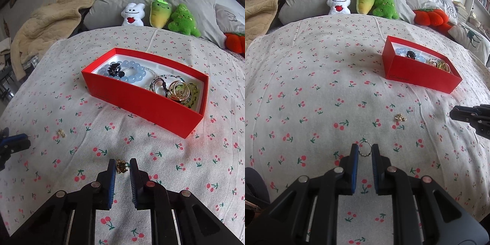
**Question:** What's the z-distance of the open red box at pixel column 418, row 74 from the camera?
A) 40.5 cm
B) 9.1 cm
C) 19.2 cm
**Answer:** C

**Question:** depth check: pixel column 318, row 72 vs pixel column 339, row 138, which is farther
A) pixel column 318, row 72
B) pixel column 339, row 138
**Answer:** A

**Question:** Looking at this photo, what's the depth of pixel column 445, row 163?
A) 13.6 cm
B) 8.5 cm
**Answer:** A

